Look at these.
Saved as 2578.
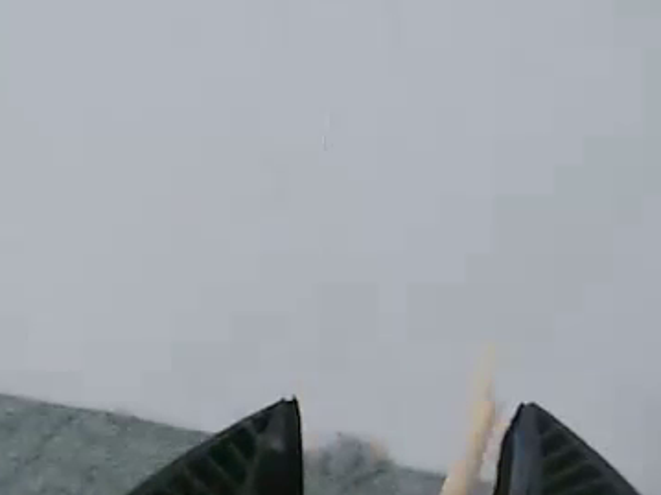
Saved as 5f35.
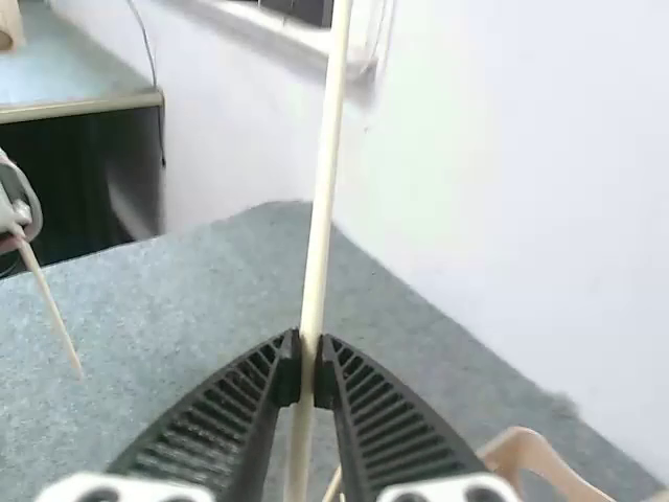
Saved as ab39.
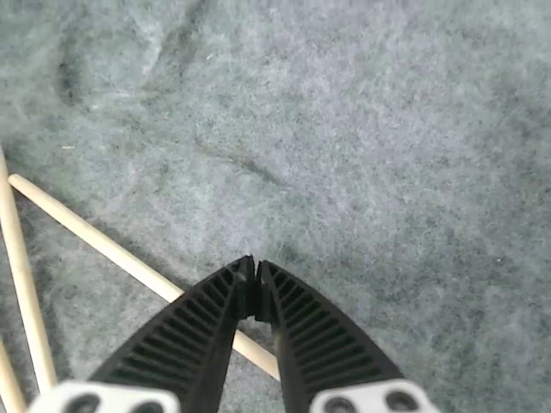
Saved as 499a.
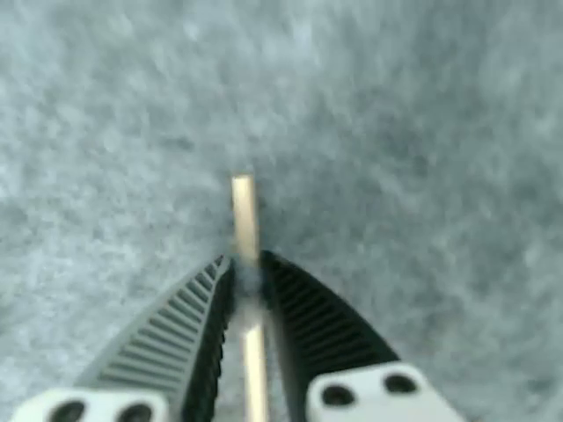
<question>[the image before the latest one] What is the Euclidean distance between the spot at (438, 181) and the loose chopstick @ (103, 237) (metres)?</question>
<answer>0.122</answer>
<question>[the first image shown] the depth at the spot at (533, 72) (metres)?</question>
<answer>0.323</answer>
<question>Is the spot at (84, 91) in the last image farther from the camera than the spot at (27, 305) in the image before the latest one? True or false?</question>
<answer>False.</answer>
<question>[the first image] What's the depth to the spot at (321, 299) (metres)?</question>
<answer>0.404</answer>
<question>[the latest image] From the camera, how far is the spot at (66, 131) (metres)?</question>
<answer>0.099</answer>
